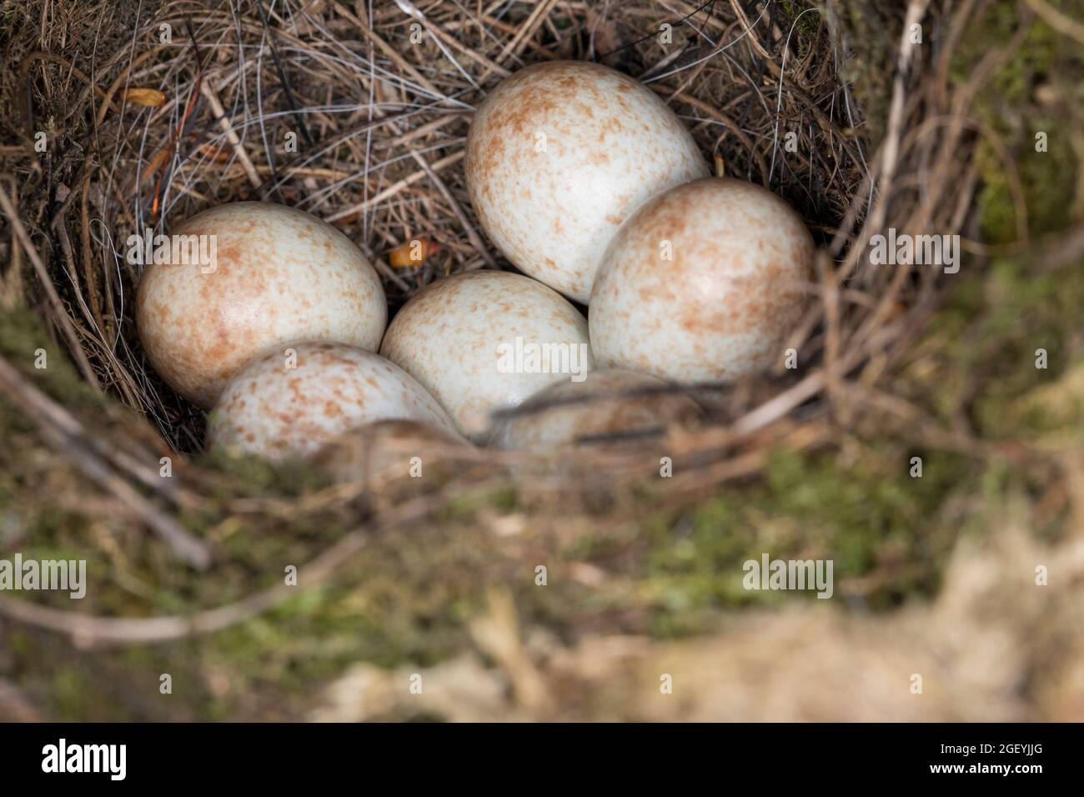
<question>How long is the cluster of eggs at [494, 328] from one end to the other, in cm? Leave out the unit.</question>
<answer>5.2</answer>
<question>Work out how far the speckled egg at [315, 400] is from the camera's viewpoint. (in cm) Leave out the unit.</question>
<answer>10.5</answer>
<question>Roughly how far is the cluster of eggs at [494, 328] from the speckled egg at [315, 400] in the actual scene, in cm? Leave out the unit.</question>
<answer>1.9</answer>
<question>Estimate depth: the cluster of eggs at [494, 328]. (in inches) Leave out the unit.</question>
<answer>4.6</answer>
